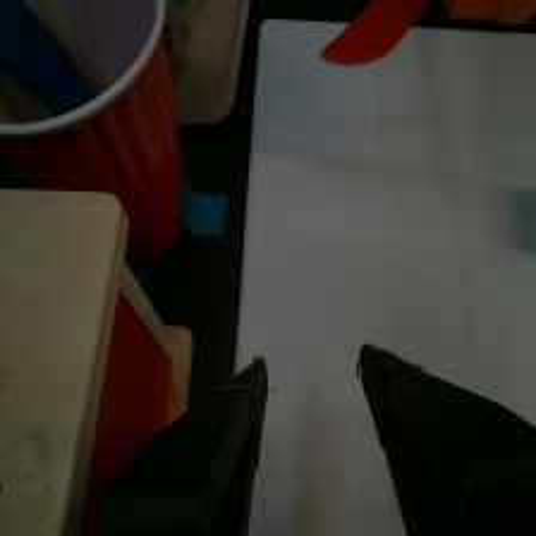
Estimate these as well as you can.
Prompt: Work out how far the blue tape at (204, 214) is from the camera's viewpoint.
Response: 23.6 cm

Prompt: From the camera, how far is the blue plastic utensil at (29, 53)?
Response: 16.1 cm

